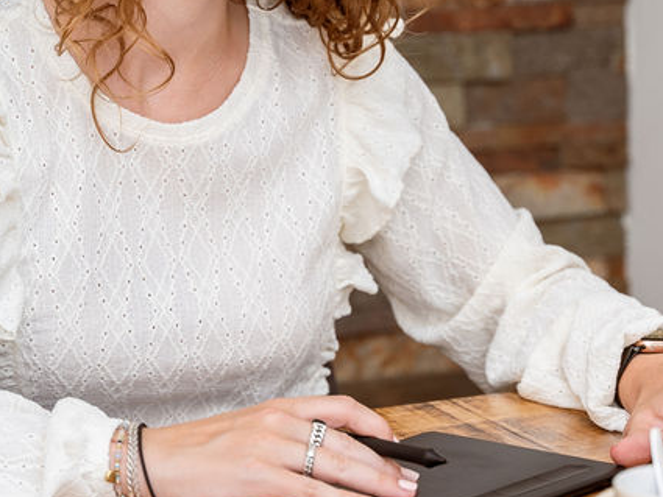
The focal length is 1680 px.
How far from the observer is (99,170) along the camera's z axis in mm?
1510

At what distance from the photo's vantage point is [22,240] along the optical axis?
4.82 ft

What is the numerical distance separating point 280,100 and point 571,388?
417 mm

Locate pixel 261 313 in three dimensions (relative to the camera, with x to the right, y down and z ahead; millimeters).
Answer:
(-65, 60, 1559)

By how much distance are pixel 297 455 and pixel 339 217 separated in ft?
1.81

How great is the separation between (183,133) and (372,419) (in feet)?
1.49

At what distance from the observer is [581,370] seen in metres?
1.43

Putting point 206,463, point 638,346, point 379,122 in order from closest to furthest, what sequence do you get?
point 206,463 → point 638,346 → point 379,122

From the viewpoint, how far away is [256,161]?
1589mm

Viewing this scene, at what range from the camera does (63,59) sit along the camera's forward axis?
1511 millimetres

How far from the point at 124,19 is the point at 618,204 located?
1604mm

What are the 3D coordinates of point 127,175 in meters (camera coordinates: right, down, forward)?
(-0.19, -0.07, 1.52)

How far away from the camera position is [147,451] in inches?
45.2

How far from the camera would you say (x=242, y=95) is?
1.61 m

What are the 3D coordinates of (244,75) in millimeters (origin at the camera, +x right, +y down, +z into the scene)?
(-85, -169, 1631)

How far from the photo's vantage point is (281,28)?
171cm

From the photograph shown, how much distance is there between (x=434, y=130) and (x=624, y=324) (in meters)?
0.37

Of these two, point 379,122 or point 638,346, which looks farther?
point 379,122

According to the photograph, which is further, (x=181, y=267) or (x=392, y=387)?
(x=392, y=387)

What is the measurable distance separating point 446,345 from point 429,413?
0.31m

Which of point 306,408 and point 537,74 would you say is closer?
point 306,408

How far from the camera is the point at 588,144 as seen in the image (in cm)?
292

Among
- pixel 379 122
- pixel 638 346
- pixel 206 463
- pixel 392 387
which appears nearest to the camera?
pixel 206 463
